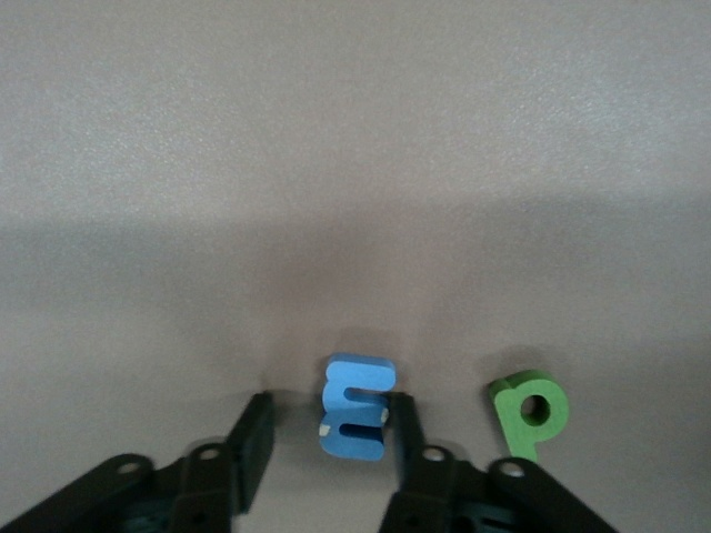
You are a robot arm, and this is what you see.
farthest of point (553, 513) and point (158, 96): Point (158, 96).
distance point (238, 414) to point (412, 403): 6.4 centimetres.
depth reading for point (229, 64): 13.6 centimetres.
sensor-to-point (238, 414) distance: 15.8 centimetres.
sensor-to-point (330, 213) distance: 14.4 centimetres.
point (412, 403) depth: 15.1 centimetres.
distance camera to point (382, 313): 15.0 centimetres.
point (158, 96) distance from point (553, 513): 16.0 centimetres.
